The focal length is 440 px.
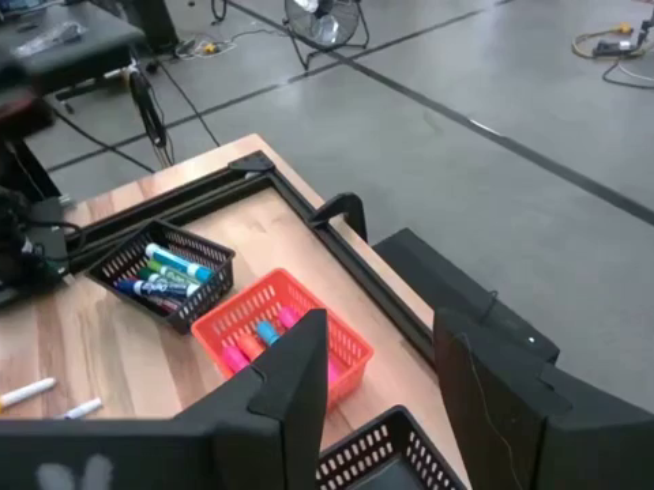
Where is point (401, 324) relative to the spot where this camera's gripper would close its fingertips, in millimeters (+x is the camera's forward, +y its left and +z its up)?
(342, -63, -63)

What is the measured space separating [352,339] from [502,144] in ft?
6.615

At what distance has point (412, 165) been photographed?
213.5 centimetres

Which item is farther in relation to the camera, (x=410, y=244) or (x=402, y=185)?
(x=402, y=185)

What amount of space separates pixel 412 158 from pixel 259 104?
3.990ft

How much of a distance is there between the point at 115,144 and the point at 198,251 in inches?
99.15

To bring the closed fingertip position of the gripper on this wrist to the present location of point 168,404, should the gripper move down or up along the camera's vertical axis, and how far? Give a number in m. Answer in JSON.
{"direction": "down", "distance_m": 0.142}

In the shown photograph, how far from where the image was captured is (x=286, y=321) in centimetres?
47.0

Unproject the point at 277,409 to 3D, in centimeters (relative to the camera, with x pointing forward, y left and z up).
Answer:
(6.1, 0.7, -2.3)

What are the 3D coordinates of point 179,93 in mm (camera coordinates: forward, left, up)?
(3169, 1052, 1084)

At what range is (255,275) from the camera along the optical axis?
1.825 ft

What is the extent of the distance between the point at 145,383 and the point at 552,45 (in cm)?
328.5

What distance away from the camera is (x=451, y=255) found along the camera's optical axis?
5.495 ft

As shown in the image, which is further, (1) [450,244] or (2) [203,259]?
(1) [450,244]

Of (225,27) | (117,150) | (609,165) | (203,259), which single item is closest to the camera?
(203,259)

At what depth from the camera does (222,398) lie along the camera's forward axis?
2.52 inches

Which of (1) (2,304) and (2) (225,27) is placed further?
(2) (225,27)

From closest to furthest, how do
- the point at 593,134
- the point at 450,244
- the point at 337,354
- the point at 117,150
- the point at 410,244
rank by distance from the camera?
the point at 337,354, the point at 410,244, the point at 450,244, the point at 593,134, the point at 117,150

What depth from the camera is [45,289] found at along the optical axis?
0.595m

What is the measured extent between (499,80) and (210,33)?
2.696 m

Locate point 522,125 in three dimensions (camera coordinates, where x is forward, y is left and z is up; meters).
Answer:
(2.252, -1.013, 0.617)

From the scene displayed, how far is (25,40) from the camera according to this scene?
38.82 inches

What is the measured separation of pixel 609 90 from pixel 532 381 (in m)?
2.910

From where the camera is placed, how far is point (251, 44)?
372.7cm

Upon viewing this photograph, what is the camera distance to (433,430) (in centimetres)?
38.3

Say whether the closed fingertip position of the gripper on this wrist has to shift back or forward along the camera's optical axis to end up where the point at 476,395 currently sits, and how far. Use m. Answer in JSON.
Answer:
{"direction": "back", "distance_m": 0.030}

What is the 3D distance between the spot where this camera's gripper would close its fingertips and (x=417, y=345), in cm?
34.4
